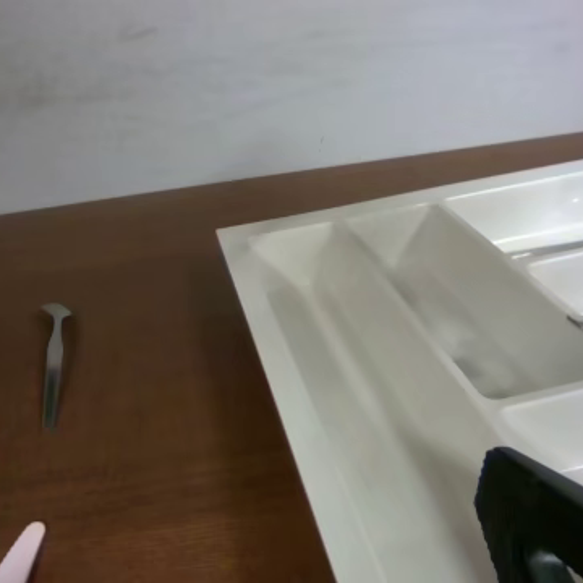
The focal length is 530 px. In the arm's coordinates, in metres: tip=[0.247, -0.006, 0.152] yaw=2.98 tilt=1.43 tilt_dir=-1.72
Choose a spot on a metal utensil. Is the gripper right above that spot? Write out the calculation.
Metal utensil: pixel (54, 363)
Spot straight below the gripper: below the image
Offset right in the image ~ -0.147 m
Offset up in the image ~ 0.221 m
Image right, in the arm's axes = (cos(yaw), sin(yaw)) = (cos(2.98), sin(2.98)) = (-0.987, 0.161)
Image up, in the arm's axes = (-sin(yaw), cos(yaw)) = (-0.161, -0.987)
Move = offset right * image right + offset up * image up = -0.147 * (-0.987, 0.161) + 0.221 * (-0.161, -0.987) = (0.110, -0.242) m
New position = tip + move = (0.247, -0.006) + (0.110, -0.242) = (0.357, -0.248) m
Distance to move = sqrt(0.110**2 + (-0.242)**2) = 0.266 m
Lined up (within 0.02 m)? 0.266 >= 0.02, so no
